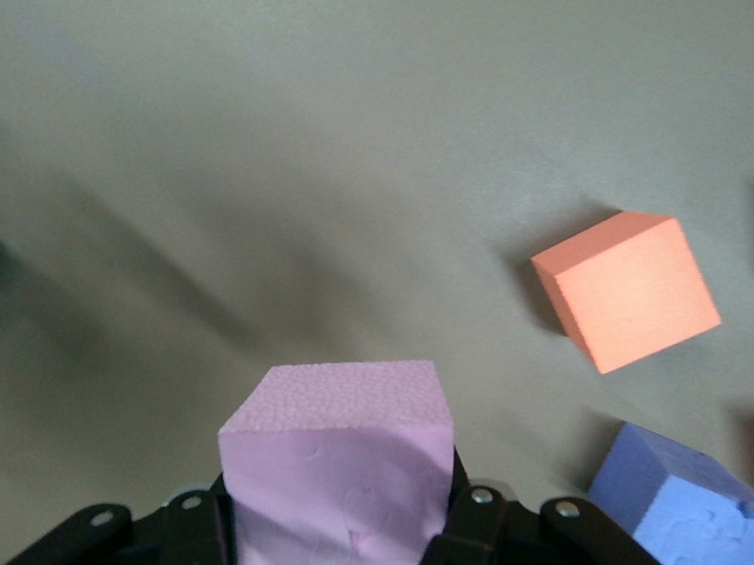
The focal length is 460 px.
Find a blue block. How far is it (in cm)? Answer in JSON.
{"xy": [666, 491], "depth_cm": 24.4}
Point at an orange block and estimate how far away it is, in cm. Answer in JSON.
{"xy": [624, 283], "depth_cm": 22.3}
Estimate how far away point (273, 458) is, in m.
0.110
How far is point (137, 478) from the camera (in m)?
0.344
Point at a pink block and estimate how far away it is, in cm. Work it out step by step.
Pixel: (336, 452)
Opposite edges: (222, 463), (451, 463)
Span in the image = 451 - 222 = 229 px
Actual span ≈ 5.7 cm
Depth = focal length * actual span / span in the image = 460 * 5.7 / 229 = 11.4 cm
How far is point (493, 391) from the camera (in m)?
0.302
